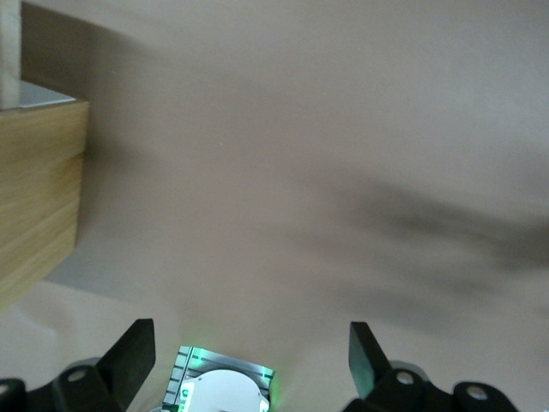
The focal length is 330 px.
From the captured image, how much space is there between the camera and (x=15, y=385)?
101 mm

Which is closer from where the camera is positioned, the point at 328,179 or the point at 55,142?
the point at 55,142

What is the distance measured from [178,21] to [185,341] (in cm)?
52.8

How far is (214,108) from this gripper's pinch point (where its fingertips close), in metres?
0.36

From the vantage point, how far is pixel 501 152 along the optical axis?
0.47 m

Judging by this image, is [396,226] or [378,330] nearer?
[396,226]

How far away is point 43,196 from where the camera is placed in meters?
0.42

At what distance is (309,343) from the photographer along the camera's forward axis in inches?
24.23

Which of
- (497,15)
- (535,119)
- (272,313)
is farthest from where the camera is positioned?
(272,313)

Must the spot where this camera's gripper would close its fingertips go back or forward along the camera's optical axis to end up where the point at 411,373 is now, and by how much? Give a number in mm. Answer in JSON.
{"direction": "back", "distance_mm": 58}

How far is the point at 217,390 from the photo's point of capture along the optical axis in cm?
62.3

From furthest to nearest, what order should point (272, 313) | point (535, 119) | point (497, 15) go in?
point (272, 313), point (535, 119), point (497, 15)

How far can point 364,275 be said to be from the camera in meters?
0.56

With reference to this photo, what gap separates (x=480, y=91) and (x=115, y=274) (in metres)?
0.63

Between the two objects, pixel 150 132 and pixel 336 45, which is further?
pixel 150 132

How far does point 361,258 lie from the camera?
544 mm

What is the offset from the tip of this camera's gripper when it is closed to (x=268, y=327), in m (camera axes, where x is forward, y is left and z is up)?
(0.440, 0.003, -0.159)

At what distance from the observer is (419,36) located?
0.42 m

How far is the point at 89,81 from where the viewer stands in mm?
448

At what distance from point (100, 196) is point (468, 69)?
555mm

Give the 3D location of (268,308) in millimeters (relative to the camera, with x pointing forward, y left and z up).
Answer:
(588, 15, -179)

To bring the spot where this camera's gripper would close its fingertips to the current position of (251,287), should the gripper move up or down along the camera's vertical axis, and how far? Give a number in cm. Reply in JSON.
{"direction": "down", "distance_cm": 7.7}

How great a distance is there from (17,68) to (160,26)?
0.555ft

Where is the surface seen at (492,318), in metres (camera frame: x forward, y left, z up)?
(0.587, -0.386, -0.199)

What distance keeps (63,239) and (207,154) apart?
25.9 cm

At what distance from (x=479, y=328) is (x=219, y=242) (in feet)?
1.61

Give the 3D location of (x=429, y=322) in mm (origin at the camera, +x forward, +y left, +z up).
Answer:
(591, -274, -206)
